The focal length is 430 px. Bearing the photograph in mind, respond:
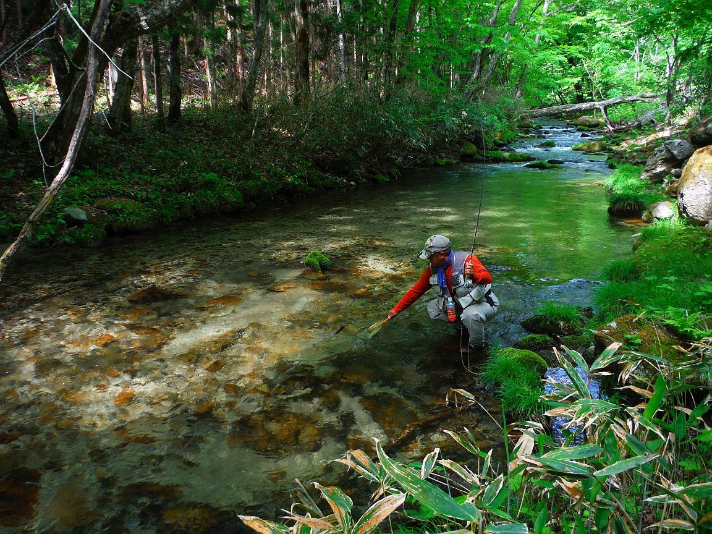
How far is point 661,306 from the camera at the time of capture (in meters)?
3.96

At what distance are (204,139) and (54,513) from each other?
10.8 m

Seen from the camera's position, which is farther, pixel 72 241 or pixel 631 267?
pixel 72 241

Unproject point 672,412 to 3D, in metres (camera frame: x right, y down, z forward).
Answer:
(1.36, 0.63, 1.83)

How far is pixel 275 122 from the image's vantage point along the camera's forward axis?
482 inches

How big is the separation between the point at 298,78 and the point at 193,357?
35.9 feet

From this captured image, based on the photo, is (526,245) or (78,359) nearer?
(78,359)

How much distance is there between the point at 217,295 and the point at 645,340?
16.1 feet

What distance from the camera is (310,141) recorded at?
12.1m

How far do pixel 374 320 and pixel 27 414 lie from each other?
345 cm

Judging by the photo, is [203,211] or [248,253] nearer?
[248,253]

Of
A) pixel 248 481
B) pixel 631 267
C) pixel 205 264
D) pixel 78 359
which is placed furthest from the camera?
pixel 205 264

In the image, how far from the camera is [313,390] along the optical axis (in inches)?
153

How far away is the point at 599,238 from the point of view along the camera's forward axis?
8180mm

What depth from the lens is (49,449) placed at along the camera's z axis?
3162mm

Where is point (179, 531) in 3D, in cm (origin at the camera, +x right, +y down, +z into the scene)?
(-105, 157, 253)

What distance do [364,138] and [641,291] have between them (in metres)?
10.2

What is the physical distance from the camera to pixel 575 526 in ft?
4.98

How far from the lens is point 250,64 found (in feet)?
40.5

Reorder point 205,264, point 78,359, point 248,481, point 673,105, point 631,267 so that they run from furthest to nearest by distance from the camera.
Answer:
point 673,105 → point 205,264 → point 631,267 → point 78,359 → point 248,481

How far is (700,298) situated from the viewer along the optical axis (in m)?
3.81

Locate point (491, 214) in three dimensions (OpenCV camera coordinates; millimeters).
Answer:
(3350, -1296, 10562)

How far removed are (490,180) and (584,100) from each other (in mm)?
22624
